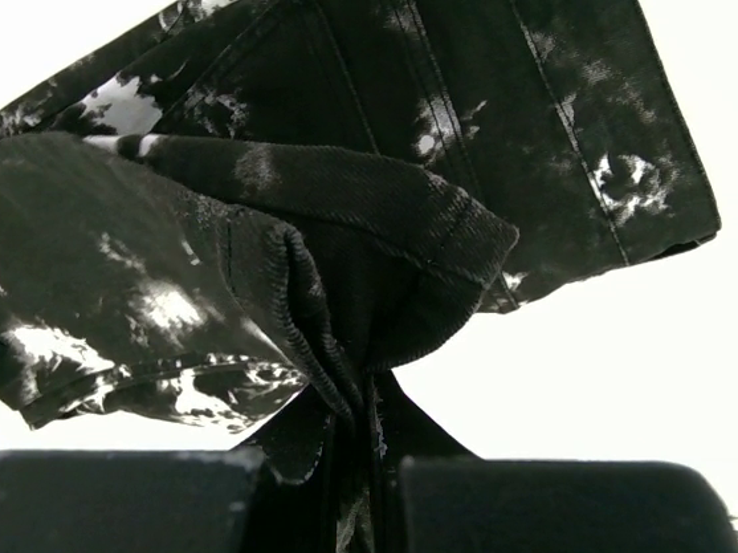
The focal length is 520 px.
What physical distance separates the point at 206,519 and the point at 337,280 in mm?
108

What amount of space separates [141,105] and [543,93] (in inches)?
7.56

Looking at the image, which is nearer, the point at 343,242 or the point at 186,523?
the point at 186,523

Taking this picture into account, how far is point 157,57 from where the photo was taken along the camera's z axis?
25.2 cm

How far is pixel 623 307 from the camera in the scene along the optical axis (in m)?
0.285

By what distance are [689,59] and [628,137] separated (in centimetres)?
5.1

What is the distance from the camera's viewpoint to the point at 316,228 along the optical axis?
0.142m

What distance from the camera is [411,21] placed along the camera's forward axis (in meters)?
0.213

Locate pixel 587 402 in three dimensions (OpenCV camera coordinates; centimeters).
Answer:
(13.6, 7.9, 32.2)

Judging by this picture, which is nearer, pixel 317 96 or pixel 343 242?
pixel 343 242

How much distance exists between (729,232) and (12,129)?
392mm

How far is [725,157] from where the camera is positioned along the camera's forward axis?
0.787 feet

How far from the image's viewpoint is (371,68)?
22.2 cm

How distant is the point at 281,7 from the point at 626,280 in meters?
0.217

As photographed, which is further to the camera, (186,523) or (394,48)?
(394,48)

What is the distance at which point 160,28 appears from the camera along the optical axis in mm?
255

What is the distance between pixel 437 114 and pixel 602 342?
0.550ft

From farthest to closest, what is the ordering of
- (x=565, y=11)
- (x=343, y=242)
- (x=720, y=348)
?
(x=720, y=348) → (x=565, y=11) → (x=343, y=242)

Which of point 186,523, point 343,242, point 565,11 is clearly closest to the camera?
point 186,523

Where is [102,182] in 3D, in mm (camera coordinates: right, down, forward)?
(-112, -39, 217)

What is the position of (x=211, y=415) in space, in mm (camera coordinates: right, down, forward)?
(-107, 95, 349)

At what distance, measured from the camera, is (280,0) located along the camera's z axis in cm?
22.1

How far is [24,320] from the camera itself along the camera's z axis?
37.8 cm
